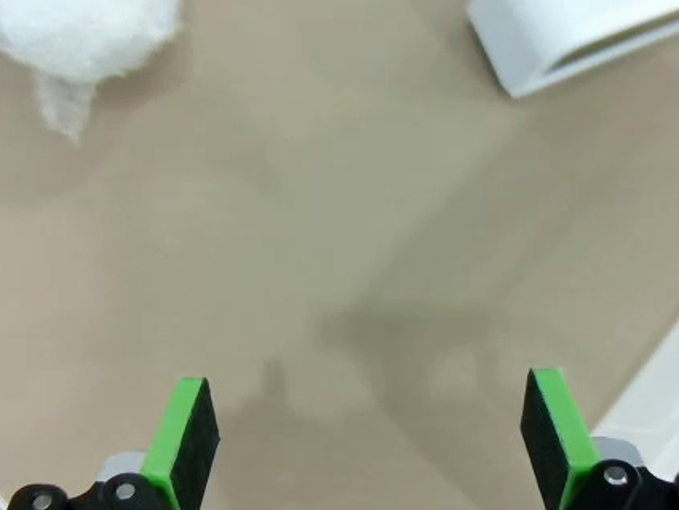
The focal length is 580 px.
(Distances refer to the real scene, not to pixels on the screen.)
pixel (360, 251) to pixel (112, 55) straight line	13.7 centimeters.
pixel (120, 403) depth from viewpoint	25.5 centimeters.
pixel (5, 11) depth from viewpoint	18.5 centimeters.
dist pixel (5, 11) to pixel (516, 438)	29.0 centimeters.
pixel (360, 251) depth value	26.3 centimeters.
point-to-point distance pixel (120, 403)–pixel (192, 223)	9.2 centimeters.
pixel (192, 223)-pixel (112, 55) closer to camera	Pixel (112, 55).
